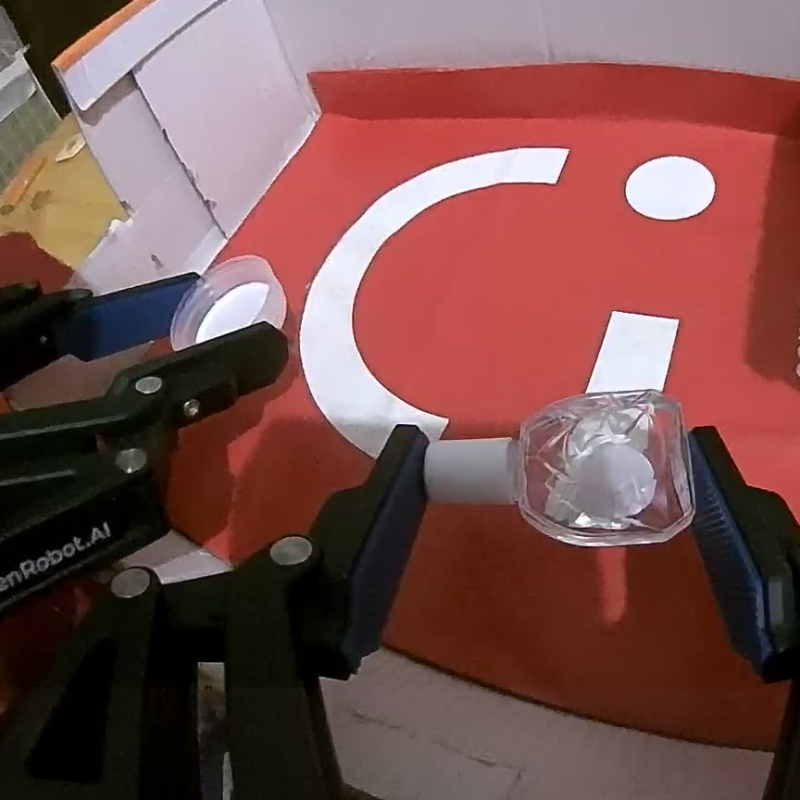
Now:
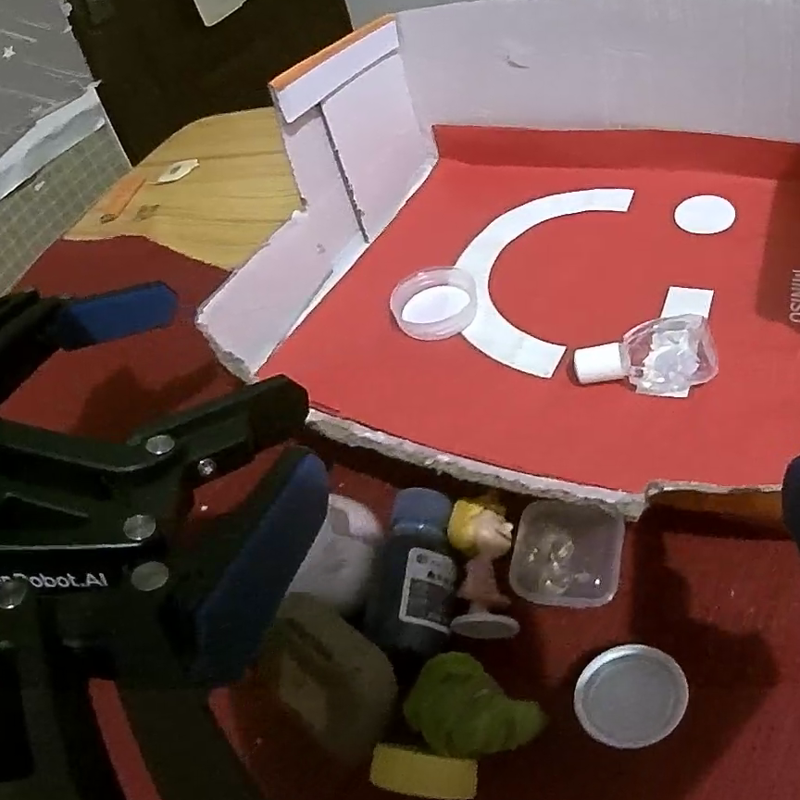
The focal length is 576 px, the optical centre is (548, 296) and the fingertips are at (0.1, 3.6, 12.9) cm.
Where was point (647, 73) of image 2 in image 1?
out of view
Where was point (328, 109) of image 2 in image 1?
[145, 78]
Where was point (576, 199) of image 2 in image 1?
[489, 166]
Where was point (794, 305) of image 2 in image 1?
out of view
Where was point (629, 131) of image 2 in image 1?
[567, 66]
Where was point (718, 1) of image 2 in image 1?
out of view
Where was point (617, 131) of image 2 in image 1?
[550, 66]
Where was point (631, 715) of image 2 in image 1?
out of view
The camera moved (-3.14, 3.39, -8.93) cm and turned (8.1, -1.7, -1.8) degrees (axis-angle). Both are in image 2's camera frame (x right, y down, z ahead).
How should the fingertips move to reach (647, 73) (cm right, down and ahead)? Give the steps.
In image 1: out of view, so can't triangulate
Depth ≈ 28.6 cm
Right of the camera ≈ 5.3 cm
Down from the camera ≈ -11.8 cm
Offset = (right, down, depth) − fingertips = (5.3, -11.8, 28.6) − (0.1, 3.6, 12.9) = (5.2, -15.4, 15.7) cm
Between the fingers? no
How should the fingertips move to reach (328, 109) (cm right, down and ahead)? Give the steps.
In image 1: (145, 78)
Lens distortion: too large to triangulate
Depth ≈ 27.4 cm
Right of the camera ≈ -11.5 cm
Down from the camera ≈ -9.8 cm
Offset = (right, down, depth) − fingertips = (-11.5, -9.8, 27.4) − (0.1, 3.6, 12.9) = (-11.6, -13.4, 14.5) cm
Between the fingers? no
